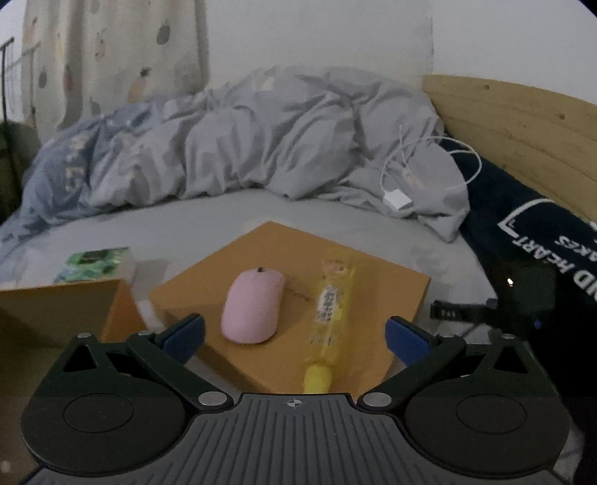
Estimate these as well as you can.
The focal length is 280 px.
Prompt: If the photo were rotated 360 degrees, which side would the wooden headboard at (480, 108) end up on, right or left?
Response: Right

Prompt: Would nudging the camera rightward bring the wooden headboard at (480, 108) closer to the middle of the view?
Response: Yes

